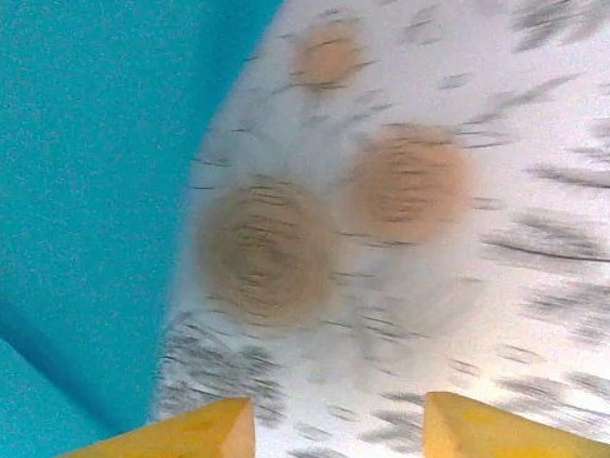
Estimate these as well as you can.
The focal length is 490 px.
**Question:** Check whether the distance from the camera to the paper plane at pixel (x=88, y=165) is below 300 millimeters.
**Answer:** yep

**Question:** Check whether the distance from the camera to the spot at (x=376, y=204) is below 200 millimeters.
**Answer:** yep

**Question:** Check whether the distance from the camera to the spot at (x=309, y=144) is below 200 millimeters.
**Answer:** yep

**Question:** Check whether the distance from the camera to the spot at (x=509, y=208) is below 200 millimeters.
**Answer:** yep

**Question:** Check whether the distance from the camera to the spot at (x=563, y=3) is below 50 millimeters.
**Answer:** nope

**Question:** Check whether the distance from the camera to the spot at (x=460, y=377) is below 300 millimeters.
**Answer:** yep

